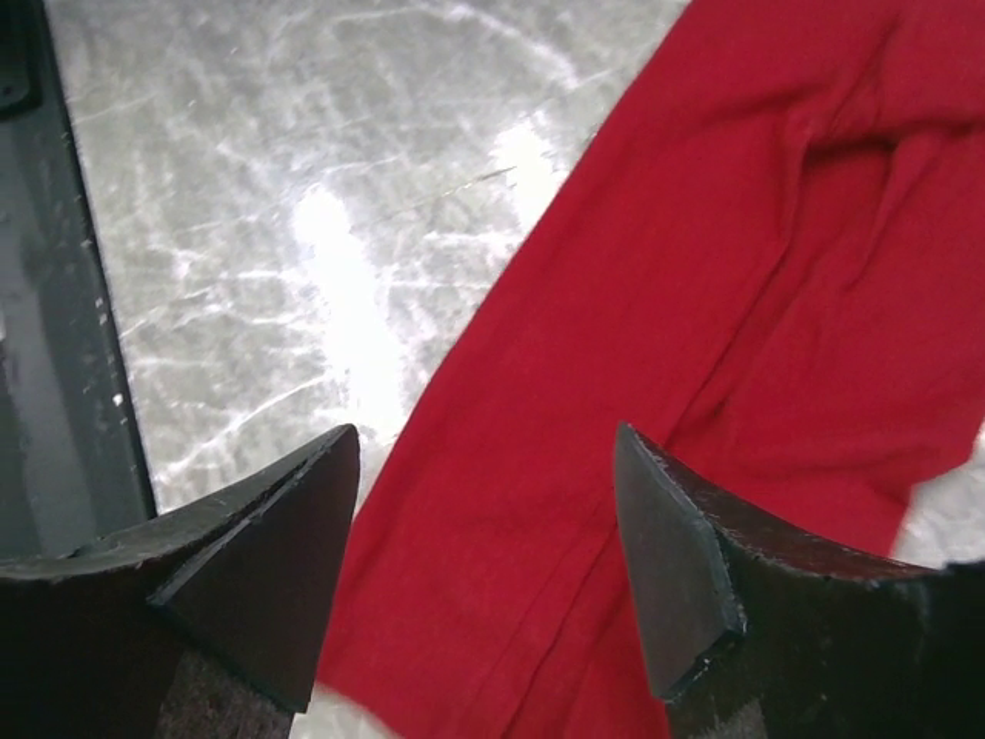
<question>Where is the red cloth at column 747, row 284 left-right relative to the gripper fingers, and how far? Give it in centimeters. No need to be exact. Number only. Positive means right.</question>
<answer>+13</answer>
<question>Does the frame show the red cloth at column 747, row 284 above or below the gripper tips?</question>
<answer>Above.</answer>
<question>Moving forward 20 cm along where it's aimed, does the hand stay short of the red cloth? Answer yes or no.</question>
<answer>No.</answer>
